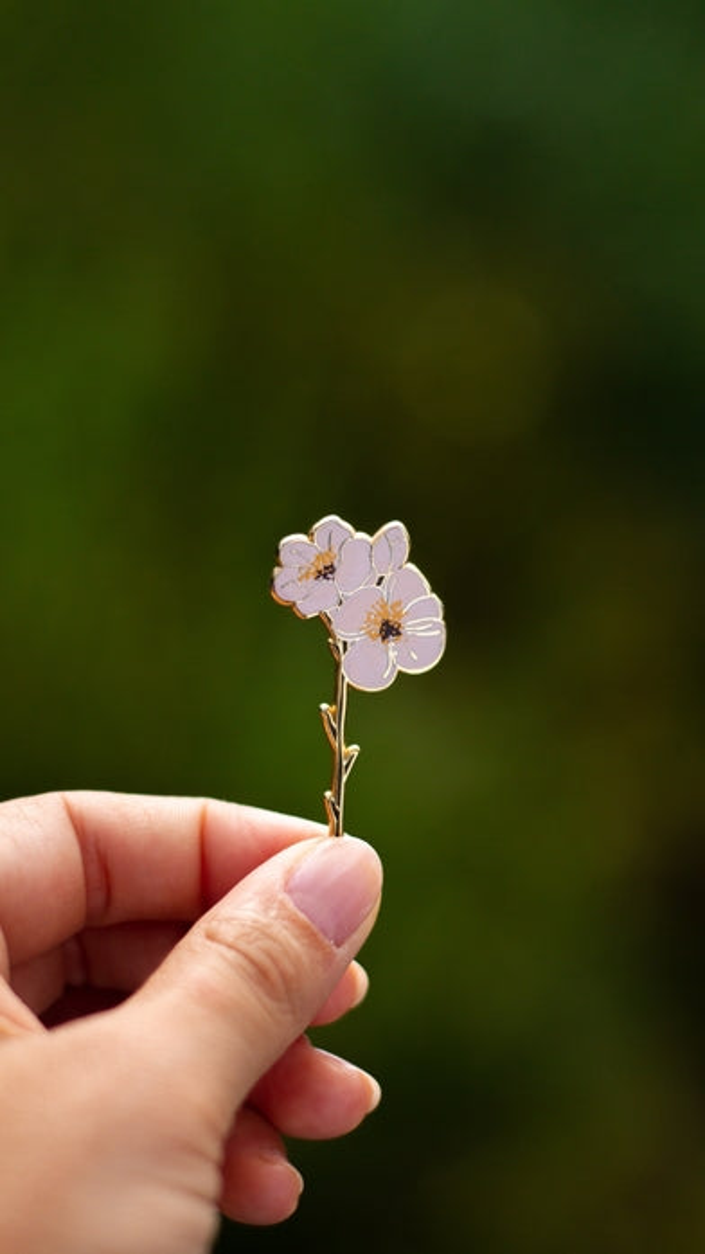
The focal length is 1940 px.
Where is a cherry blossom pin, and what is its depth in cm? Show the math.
Location: (358, 619)
Endpoints: (340, 519), (340, 835)
Apparent span = 835 − 519 = 316 px
Real span ≈ 4.4 cm
Depth = focal length × real span / apparent span = 1940 × 4.4 / 316 = 27.0 cm
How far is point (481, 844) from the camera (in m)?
0.360
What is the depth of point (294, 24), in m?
0.355
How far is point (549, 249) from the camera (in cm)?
36.1
